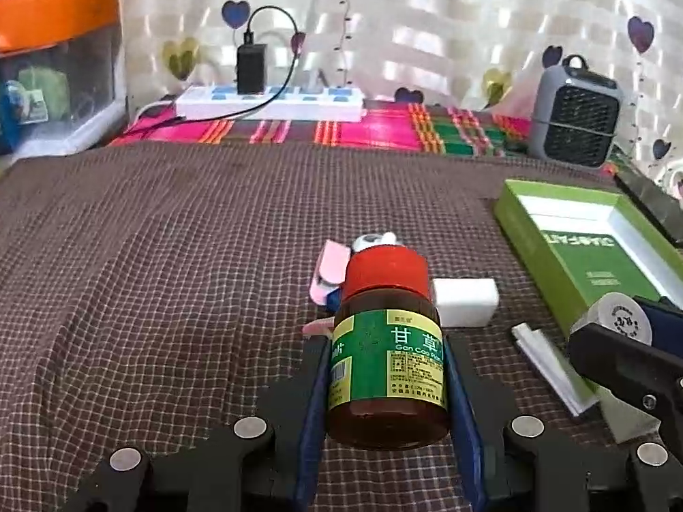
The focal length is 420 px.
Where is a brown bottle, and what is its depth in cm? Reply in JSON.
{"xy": [386, 398], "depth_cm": 8.6}
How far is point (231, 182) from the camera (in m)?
0.37
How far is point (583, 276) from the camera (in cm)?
31.7
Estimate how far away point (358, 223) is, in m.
0.34
